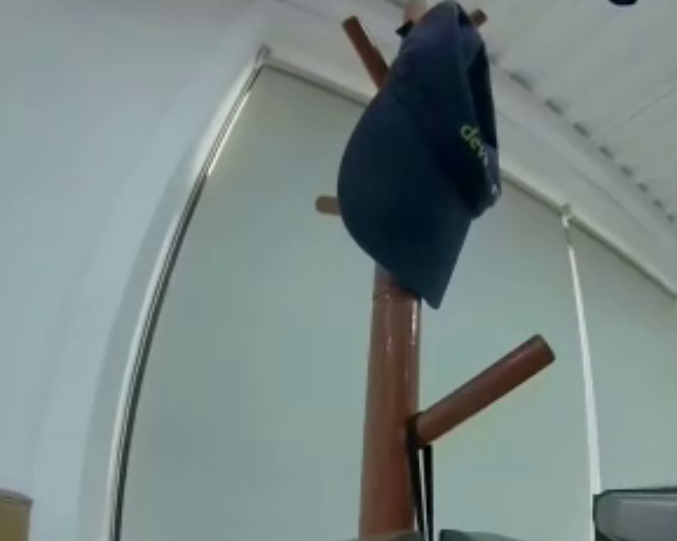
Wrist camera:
The straight-line distance between the cap at <420, 151> and the thin black strap at <420, 504> is 0.21 meters.
The estimated depth of the cap at <420, 151> from the camera is 0.22 meters.
The thin black strap at <420, 504> has a depth from the camera of 0.16 meters.
The camera is separated from pixel <277, 176> by 1.31 meters.
The segment joining pixel <528, 59> and pixel <425, 469> has a length of 2.10 meters.
